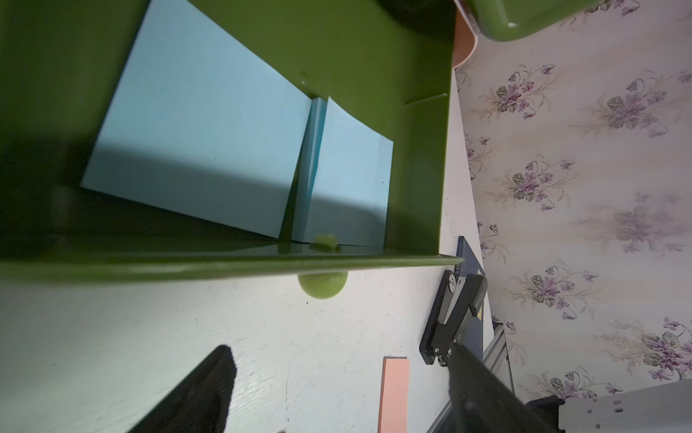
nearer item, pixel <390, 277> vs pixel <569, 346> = Pixel <390, 277>.
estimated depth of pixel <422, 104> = 0.19 m.
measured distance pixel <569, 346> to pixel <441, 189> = 0.67 m.
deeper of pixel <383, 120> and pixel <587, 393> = Pixel <587, 393>.
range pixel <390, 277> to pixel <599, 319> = 0.56 m.
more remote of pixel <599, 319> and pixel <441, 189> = Pixel <599, 319>.
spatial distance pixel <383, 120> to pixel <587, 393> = 0.77 m.
